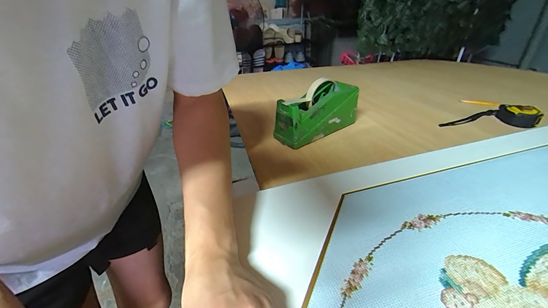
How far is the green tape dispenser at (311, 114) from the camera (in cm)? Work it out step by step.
Edges: (273, 131), (359, 91)
Actual size ≈ 21.5 cm
Size in the image = sqrt((359 - 273)^2 + (131 - 91)^2) = 95 px
Focal length ≈ 250 px
Distance = focal length * actual size / size in the image = 250 * 21.5 / 95 = 56.6 cm
